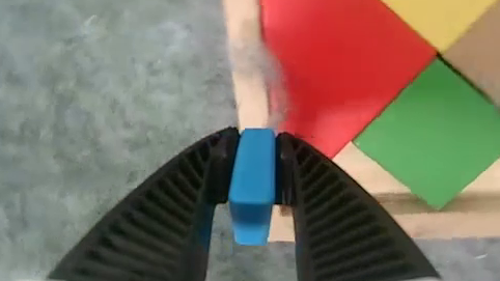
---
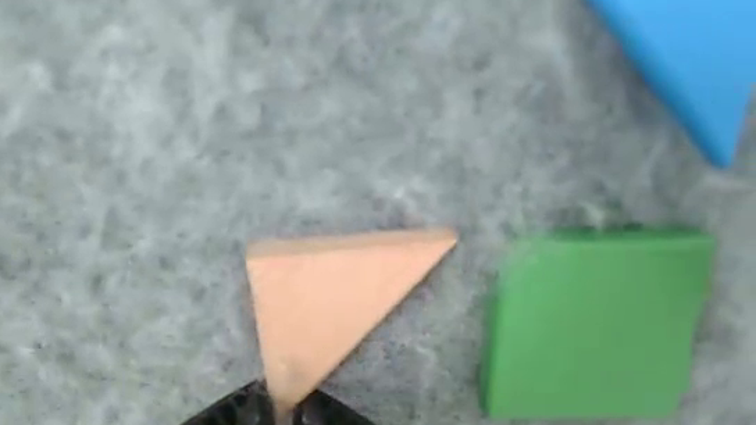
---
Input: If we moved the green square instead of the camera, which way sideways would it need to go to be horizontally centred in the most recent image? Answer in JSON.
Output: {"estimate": "left"}
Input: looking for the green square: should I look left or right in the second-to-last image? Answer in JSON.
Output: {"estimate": "right"}
